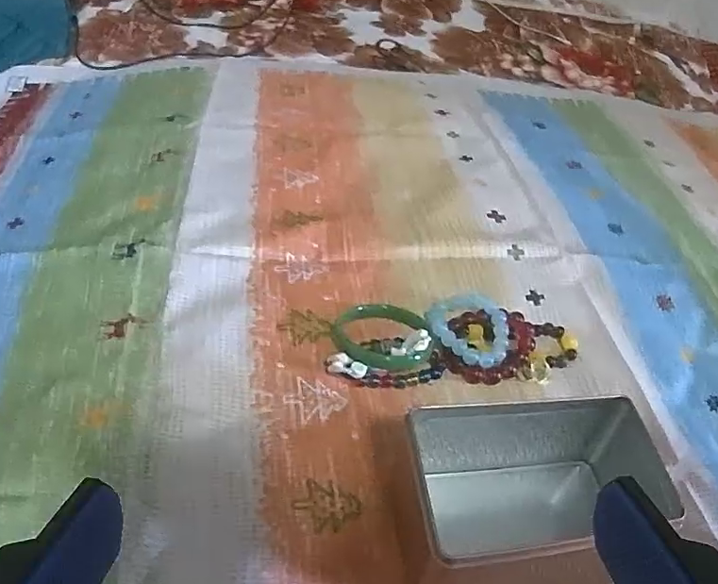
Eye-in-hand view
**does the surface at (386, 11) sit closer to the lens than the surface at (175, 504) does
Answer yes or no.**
no

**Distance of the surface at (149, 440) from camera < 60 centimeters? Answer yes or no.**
yes

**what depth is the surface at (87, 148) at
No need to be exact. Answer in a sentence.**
Relative to the camera, the surface at (87, 148) sits at a depth of 58 centimeters.

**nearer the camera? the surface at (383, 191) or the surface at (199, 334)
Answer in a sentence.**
Weighing the surface at (383, 191) against the surface at (199, 334) for camera distance, the nearer is the surface at (199, 334).

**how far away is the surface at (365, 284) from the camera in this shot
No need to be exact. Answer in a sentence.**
From the lens, the surface at (365, 284) is about 47 centimeters away.

